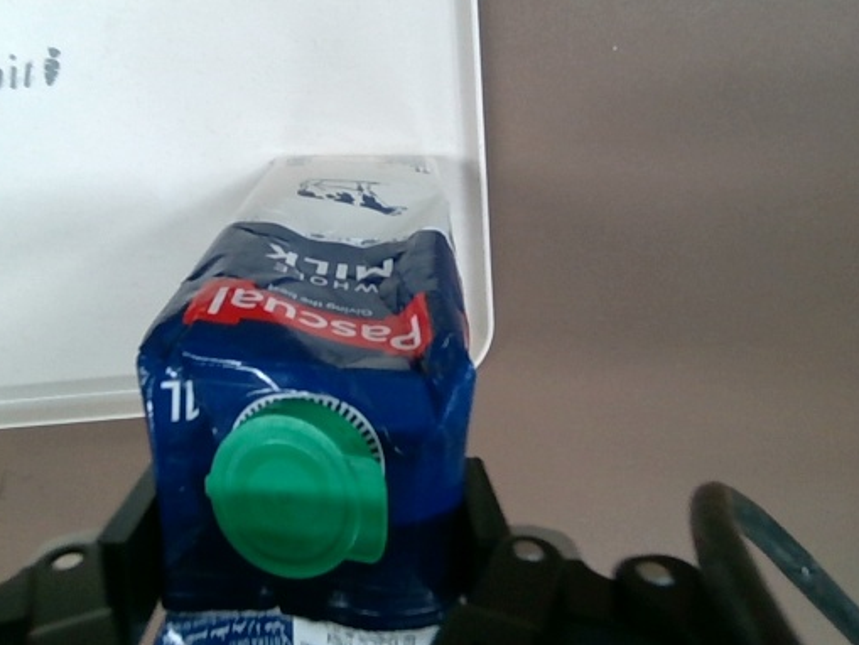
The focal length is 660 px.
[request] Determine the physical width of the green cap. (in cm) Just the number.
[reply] 3.2
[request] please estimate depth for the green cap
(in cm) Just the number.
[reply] 11.9
